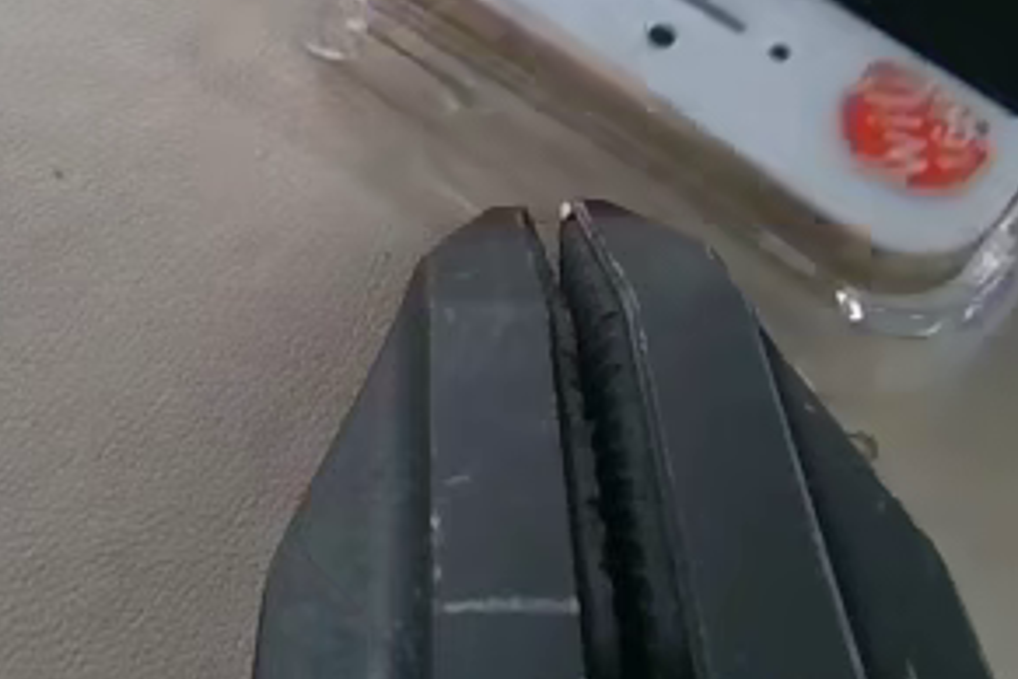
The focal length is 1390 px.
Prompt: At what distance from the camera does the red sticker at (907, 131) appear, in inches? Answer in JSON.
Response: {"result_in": 4.1}

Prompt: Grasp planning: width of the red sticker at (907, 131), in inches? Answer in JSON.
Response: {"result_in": 0.4}

